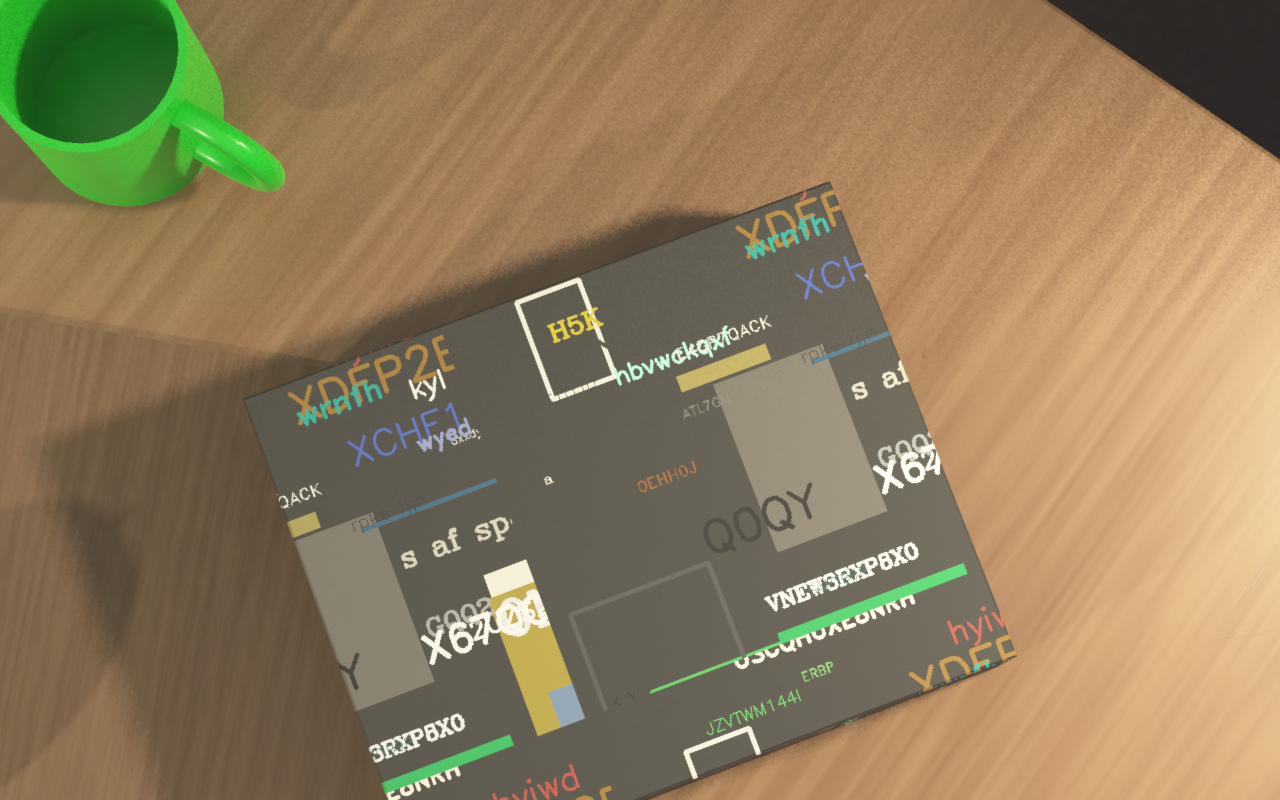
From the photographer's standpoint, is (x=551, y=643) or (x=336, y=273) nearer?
(x=551, y=643)

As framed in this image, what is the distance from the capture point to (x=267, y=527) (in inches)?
42.89

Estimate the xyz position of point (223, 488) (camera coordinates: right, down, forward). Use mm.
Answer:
(-146, 31, 1091)

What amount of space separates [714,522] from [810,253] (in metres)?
0.096

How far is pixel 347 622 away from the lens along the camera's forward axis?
1.023m

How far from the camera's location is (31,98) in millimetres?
1097

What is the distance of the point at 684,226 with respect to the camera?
1105 mm

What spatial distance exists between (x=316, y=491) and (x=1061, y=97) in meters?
0.304

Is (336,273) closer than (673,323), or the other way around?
(673,323)

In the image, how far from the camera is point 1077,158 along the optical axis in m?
1.108

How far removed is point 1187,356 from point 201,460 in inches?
13.75

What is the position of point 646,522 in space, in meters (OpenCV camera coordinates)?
(0.002, 0.040, 1.027)

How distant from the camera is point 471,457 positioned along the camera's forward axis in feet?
3.381

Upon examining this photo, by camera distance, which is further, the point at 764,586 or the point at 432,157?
the point at 432,157

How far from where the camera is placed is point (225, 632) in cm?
108.4

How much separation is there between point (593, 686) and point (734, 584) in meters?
0.057

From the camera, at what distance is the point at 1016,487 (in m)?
1.091
